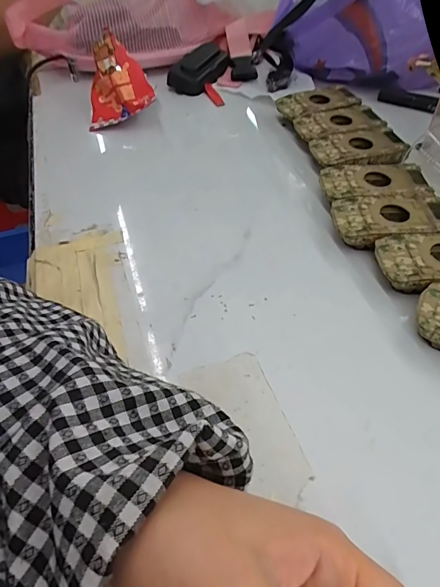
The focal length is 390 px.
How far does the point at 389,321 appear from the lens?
29.5 centimetres

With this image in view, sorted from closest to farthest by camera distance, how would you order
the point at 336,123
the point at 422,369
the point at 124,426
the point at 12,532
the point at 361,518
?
the point at 12,532 → the point at 124,426 → the point at 361,518 → the point at 422,369 → the point at 336,123

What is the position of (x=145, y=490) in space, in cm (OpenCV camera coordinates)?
(-2.3, 6.1, 12.1)

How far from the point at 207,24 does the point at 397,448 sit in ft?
2.061

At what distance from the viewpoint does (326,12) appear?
47.6cm

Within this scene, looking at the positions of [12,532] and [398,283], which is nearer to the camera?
[12,532]

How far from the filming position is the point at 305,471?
227mm

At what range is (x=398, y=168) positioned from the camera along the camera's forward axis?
37.8cm

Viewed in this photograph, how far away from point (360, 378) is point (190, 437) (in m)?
0.162

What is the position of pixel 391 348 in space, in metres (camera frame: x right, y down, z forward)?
(0.122, 0.039, 0.279)

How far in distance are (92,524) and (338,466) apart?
0.158 m

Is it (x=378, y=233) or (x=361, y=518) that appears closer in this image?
(x=361, y=518)

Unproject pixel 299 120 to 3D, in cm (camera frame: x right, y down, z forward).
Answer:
(9.0, -19.6, 44.6)

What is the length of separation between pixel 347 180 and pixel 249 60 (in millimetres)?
301

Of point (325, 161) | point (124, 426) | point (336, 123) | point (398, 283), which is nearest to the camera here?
point (124, 426)

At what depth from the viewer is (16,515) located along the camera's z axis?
5.15 inches

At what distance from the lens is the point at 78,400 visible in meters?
0.152

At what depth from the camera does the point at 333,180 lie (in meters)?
0.372

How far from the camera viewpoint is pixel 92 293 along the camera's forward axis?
30.6 cm

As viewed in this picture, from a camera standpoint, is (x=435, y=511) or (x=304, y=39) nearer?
(x=435, y=511)

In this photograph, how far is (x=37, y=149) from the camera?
1.486ft

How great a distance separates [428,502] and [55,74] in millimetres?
652
